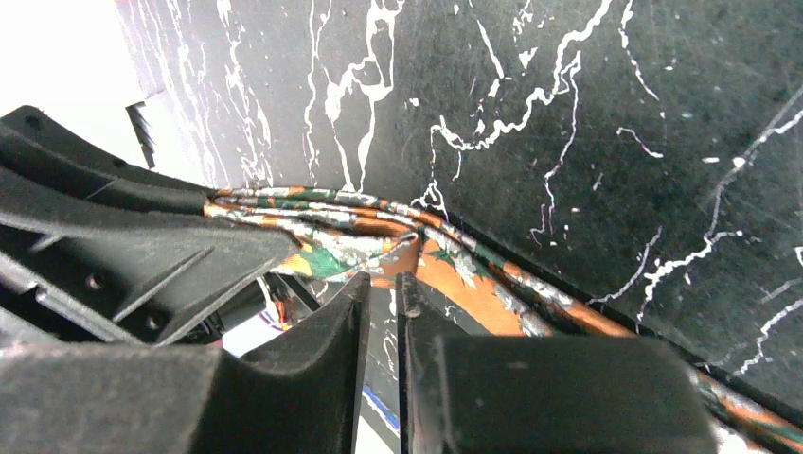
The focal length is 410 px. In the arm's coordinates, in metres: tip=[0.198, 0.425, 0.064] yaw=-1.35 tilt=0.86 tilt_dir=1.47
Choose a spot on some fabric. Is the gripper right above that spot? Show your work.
Fabric: pixel (366, 234)
Spot straight below the gripper: (451, 235)
Gap right in the picture ≈ -0.026 m
Gap up in the picture ≈ -0.001 m
Picture right, in the arm's axes = (cos(yaw), sin(yaw)) = (cos(-1.35), sin(-1.35)) = (0.219, -0.976)
Picture up, in the arm's axes = (-sin(yaw), cos(yaw)) = (0.976, 0.219)
Move = gap right * picture right + gap up * picture up = -0.026 * (0.219, -0.976) + (-0.001) * (0.976, 0.219) = (-0.007, 0.025) m
Goal = tip + move = (0.198, 0.425) + (-0.007, 0.025) = (0.191, 0.450) m
Length of the move = sqrt((-0.007)^2 + 0.025^2) = 0.026 m
Lined up (within 0.02 m)? 0.026 >= 0.02, so no
